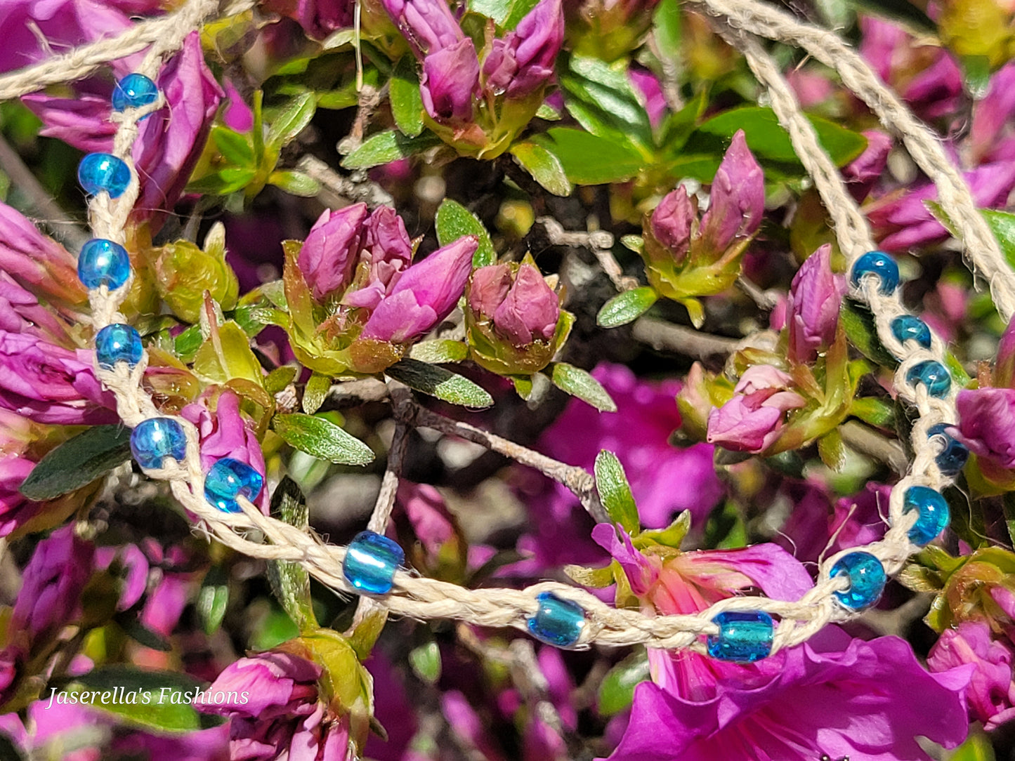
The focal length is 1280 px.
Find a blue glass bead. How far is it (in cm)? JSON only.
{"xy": [556, 620], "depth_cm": 9.7}
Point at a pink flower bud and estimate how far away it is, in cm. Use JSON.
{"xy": [734, 198], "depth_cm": 11.4}
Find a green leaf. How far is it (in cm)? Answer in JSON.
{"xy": [773, 136], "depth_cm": 12.0}
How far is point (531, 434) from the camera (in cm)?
14.6
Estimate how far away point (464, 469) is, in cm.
15.0
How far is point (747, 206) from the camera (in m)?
0.114
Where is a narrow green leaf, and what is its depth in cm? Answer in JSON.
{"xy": [143, 697], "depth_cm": 12.0}
